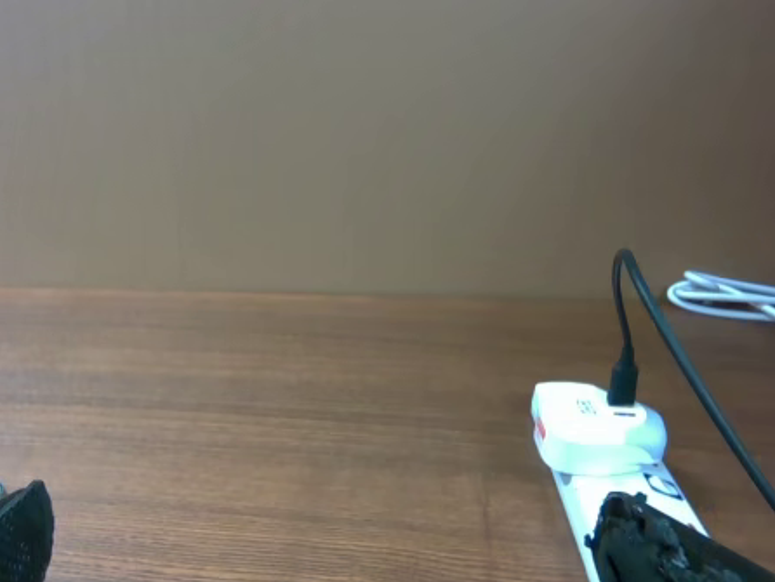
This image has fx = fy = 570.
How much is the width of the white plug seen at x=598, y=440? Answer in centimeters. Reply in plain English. Probably around 7.3 cm.
